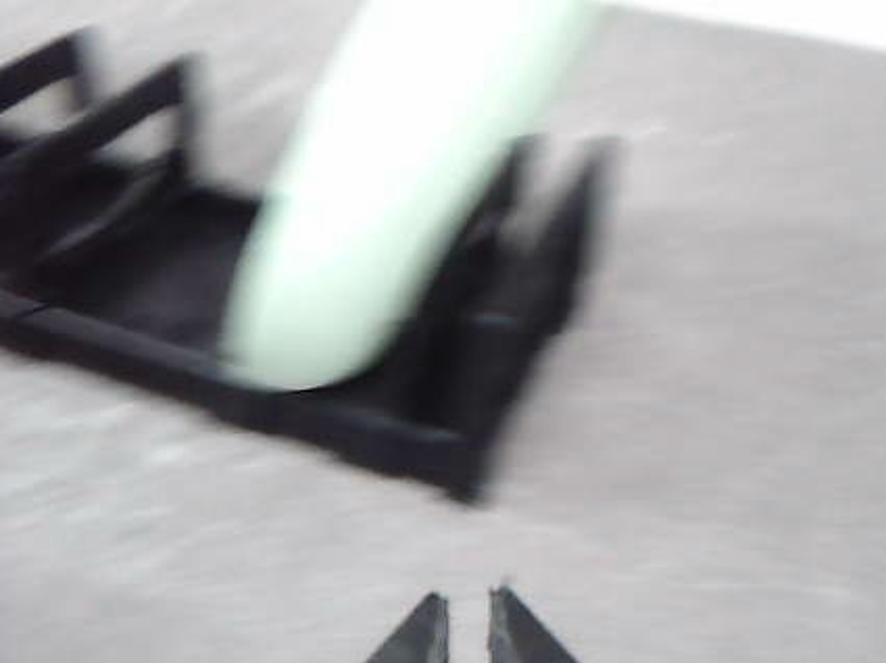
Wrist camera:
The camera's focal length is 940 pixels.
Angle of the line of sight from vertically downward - 52°
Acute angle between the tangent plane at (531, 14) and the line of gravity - 2°
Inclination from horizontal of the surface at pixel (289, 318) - 76°
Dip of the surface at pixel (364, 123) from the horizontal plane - 83°
